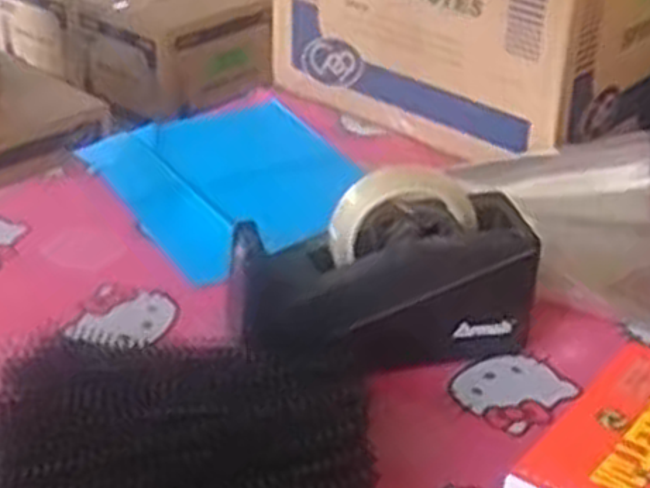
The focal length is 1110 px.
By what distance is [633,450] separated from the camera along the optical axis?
55.5 centimetres

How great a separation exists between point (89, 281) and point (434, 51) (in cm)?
38.6

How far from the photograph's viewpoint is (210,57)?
2.94m

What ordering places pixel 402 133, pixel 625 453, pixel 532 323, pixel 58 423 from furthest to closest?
pixel 402 133, pixel 532 323, pixel 58 423, pixel 625 453

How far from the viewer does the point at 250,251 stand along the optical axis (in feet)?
2.39

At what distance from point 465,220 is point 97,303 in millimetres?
275

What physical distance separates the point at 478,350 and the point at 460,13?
1.182 feet

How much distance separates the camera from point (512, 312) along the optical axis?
755mm

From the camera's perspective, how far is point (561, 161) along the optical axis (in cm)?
96.1

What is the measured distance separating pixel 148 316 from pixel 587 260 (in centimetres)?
39.9

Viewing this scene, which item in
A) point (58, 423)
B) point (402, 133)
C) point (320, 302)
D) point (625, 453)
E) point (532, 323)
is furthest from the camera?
point (402, 133)

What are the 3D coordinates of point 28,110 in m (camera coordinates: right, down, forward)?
(-0.587, -0.264, 2.243)

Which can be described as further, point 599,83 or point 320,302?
point 599,83

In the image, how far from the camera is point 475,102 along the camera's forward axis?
99.3cm

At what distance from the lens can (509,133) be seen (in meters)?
1.01

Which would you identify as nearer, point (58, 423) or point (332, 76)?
point (58, 423)

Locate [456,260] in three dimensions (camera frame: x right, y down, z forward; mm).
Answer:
(86, 11, 725)

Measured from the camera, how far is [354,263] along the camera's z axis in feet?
2.39

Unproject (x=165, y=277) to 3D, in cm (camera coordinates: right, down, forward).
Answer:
(-12.1, 2.5, 85.0)

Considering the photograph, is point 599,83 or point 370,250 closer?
point 370,250

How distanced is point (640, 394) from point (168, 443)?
0.26 metres

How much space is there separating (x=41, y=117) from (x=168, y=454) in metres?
1.76

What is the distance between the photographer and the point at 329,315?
0.71 metres
